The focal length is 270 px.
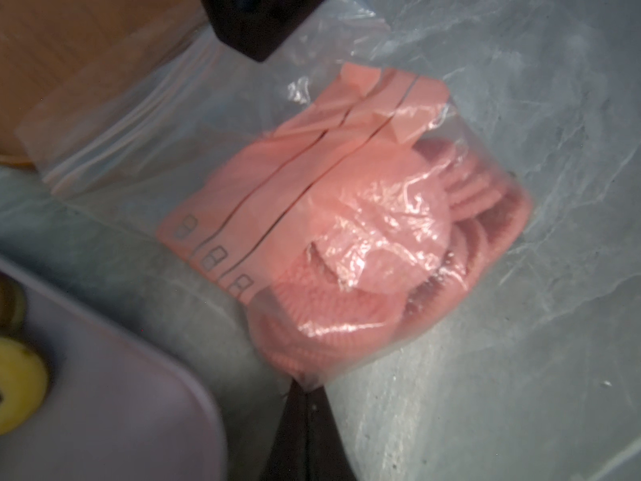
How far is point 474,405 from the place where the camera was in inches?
4.37

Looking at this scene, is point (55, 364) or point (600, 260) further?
point (600, 260)

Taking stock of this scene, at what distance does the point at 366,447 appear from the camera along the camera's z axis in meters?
0.102

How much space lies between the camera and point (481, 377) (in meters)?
0.114

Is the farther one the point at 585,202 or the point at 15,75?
the point at 585,202

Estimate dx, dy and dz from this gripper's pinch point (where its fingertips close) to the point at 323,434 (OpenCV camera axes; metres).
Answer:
(0.005, -0.004, -0.028)

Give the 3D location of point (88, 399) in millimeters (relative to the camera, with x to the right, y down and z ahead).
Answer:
(-81, 52, 91)

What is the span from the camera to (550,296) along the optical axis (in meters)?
0.126

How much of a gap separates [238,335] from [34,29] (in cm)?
16.2

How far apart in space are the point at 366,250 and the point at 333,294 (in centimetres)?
1.4

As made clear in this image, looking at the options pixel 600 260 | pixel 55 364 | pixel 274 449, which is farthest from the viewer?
pixel 600 260

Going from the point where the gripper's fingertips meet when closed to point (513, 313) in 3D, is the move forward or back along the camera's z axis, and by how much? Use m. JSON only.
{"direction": "forward", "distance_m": 0.026}

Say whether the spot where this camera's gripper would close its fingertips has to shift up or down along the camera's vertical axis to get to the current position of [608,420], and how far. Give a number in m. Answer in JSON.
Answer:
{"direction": "down", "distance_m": 0.020}

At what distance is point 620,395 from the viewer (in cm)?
12.0

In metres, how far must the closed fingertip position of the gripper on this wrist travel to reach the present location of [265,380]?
0.018

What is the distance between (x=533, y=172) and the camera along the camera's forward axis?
139 mm

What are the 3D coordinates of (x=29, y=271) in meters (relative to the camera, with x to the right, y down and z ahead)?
(-0.112, 0.011, 0.098)

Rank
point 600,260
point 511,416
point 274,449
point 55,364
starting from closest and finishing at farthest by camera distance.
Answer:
point 274,449, point 55,364, point 511,416, point 600,260

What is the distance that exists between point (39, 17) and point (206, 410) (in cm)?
18.1

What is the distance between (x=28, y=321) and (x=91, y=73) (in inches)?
3.99

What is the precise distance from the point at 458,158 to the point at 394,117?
0.025 meters

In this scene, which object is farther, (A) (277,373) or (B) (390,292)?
(A) (277,373)

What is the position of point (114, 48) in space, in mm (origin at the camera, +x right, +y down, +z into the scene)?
(-97, -84, 120)

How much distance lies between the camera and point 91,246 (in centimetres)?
10.3

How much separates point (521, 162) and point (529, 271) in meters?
0.052

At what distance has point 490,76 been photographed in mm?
150

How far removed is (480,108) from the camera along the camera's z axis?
14.4 centimetres
